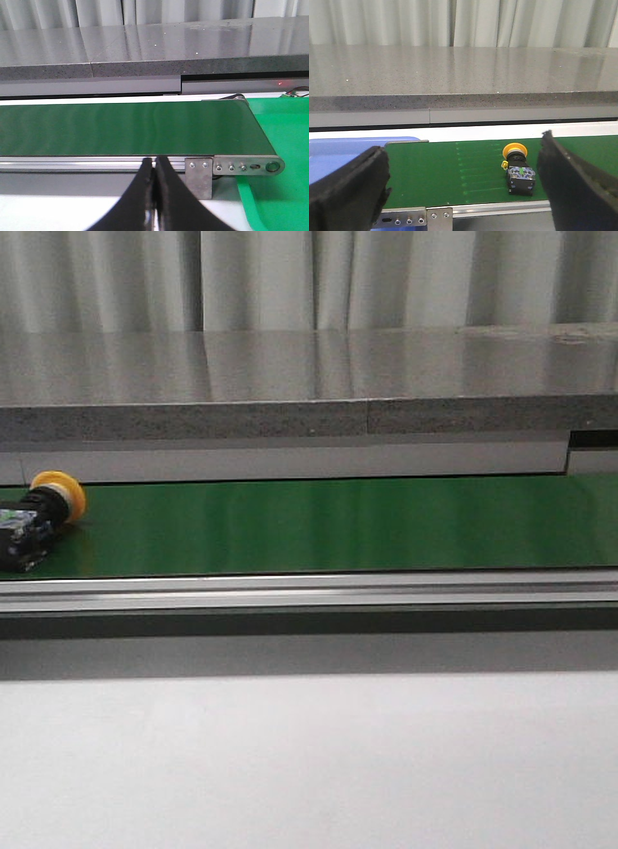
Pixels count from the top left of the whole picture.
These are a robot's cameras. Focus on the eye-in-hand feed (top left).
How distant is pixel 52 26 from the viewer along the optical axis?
1.17 metres

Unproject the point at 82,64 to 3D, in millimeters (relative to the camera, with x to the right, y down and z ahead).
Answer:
(-171, -111, 578)

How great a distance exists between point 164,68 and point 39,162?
0.35 m

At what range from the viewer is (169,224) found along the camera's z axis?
6.4 centimetres

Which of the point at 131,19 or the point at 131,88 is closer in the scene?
the point at 131,88

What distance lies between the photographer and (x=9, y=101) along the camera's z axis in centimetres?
63.5

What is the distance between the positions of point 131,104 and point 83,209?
0.605ft

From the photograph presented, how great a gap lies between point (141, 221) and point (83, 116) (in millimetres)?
351

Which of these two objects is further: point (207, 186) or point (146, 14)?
point (146, 14)

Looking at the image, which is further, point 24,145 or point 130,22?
point 130,22

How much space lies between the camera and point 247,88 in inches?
23.38

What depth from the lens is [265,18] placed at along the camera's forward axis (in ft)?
3.37

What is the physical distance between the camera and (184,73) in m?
0.57

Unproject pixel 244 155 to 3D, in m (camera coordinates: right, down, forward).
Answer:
(0.108, 0.054, 0.284)

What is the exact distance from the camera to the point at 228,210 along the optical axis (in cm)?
30.0

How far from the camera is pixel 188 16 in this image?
1.10 m

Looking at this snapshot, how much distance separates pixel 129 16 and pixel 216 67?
2.254ft

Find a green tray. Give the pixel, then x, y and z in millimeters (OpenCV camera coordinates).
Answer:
(284, 192), at (173, 109, 315)
